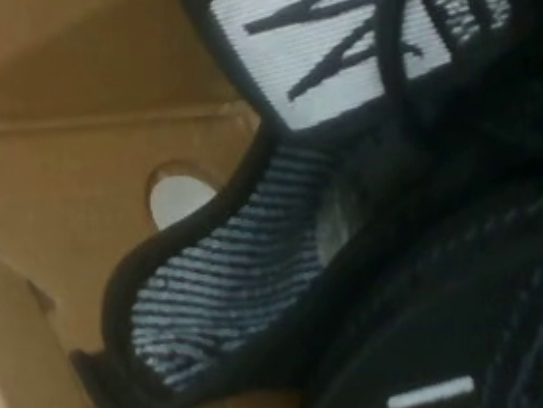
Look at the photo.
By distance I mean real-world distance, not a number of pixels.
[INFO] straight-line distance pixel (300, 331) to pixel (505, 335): 0.053 m
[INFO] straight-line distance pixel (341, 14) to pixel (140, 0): 0.106 m
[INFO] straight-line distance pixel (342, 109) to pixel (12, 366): 0.128 m
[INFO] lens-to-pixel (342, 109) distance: 0.180 m
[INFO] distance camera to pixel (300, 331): 0.229 m
